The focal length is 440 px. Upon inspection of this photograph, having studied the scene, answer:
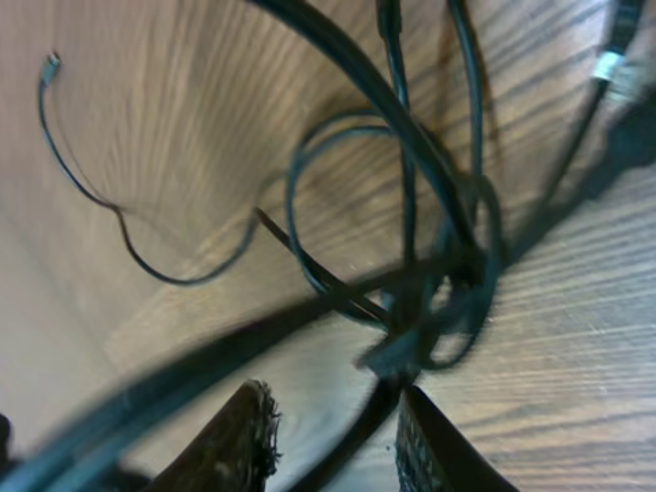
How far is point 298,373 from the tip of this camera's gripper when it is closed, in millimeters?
263

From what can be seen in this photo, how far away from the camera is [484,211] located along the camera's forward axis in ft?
0.574

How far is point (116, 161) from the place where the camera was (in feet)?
1.293

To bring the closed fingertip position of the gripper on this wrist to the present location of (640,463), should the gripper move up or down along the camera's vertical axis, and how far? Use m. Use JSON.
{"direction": "down", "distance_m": 0.057}

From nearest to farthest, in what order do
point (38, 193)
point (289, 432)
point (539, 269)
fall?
point (539, 269), point (289, 432), point (38, 193)

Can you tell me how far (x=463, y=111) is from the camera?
0.162 metres

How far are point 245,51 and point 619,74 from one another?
0.168 metres

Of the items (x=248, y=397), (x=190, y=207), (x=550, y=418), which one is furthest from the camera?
(x=190, y=207)

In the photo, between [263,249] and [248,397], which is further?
[263,249]

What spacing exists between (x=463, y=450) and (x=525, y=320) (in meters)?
0.137

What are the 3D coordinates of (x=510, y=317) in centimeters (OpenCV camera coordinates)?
(7.9, 3.1, 19.0)

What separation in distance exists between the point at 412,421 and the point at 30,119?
57.2 cm

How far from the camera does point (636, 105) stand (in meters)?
0.126

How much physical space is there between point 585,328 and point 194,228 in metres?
0.278

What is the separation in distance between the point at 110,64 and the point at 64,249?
1.435 ft

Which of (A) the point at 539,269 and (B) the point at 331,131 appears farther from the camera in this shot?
(B) the point at 331,131

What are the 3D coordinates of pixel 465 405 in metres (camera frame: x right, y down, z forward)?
(0.074, 0.086, 0.237)

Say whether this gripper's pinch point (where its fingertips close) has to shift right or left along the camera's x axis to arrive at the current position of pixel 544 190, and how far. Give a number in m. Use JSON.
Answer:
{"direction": "right", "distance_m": 0.075}

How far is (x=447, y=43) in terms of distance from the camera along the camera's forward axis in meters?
0.155

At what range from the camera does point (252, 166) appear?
0.264 metres

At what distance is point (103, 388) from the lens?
2.708 feet

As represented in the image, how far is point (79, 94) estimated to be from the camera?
38.1 centimetres

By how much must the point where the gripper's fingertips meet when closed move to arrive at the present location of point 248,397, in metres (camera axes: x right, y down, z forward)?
(-0.018, -0.005, -0.009)

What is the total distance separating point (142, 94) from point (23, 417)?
0.700 m

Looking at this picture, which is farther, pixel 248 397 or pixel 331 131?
pixel 331 131

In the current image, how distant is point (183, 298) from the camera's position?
0.437m

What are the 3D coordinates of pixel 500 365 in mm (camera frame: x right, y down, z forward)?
(82, 56, 206)
